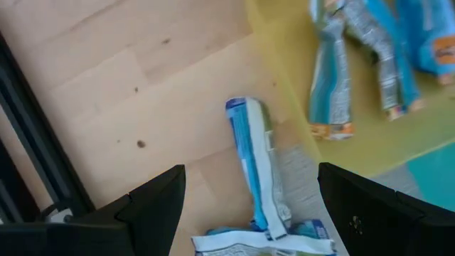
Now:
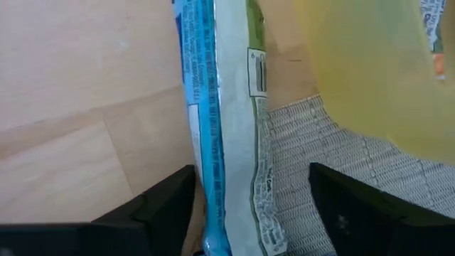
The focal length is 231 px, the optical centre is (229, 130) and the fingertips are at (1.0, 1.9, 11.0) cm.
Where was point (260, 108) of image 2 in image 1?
[272, 155]
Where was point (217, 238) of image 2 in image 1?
[259, 214]
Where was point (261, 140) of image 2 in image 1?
[274, 169]
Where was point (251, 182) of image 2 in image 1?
[271, 189]
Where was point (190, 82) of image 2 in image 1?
[240, 149]
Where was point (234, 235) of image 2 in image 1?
[267, 212]
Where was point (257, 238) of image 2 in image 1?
[276, 213]
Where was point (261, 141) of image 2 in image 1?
[275, 169]
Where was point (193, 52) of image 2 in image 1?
[240, 135]
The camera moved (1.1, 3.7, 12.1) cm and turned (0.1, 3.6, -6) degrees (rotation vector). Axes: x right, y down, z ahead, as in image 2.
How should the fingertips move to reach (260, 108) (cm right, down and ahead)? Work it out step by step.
Match in image 1: (272, 155)
Lens distortion: small
Without the rotation = (272, 155) rotated by (-0.1, -3.6, 6) degrees = (254, 159)
Parallax in y = 159 - 108 = 51 px
Pixels from centre = 159 - 130 = 29 px
Depth = (focal length × move down - pixels from centre × move ahead) / parallax = (231 × 3.7 - 29 × 12.1) / 51 = (854.7 - 350.9) / 51 = 503.8 / 51 = 9.9 cm
Right of the camera = (x - centre x) × depth / focal length = (260 - 229) × 9.9 / 231 = 1.3 cm
Down from the camera = (y - centre y) × depth / focal length = (108 - 130) × 9.9 / 231 = -0.9 cm
From the fingertips = (right, down, depth) - fingertips = (1.3, -0.9, 9.9) - (1.0, 1.9, 11.0) = (0.3, -2.8, -1.1) cm
Between the fingers? no
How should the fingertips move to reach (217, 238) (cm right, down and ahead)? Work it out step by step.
Match in image 1: (259, 214)
Lens distortion: small
Without the rotation = (259, 214) rotated by (-0.1, -3.6, 6) degrees = (235, 216)
Parallax in y = 216 - 238 = -22 px
Pixels from centre = 216 - 130 = 86 px
Depth = (focal length × move down - pixels from centre × move ahead) / parallax = (231 × 3.7 - 86 × 12.1) / (-22) = (854.7 - 1040.6) / (-22) = -185.9 / (-22) = 8.5 cm
Right of the camera = (x - centre x) × depth / focal length = (217 - 229) × 8.5 / 231 = -0.4 cm
Down from the camera = (y - centre y) × depth / focal length = (238 - 130) × 8.5 / 231 = 4.0 cm
From the fingertips = (right, down, depth) - fingertips = (-0.4, 4.0, 8.5) - (1.0, 1.9, 11.0) = (-1.4, 2.1, -2.5) cm
Between the fingers? maybe
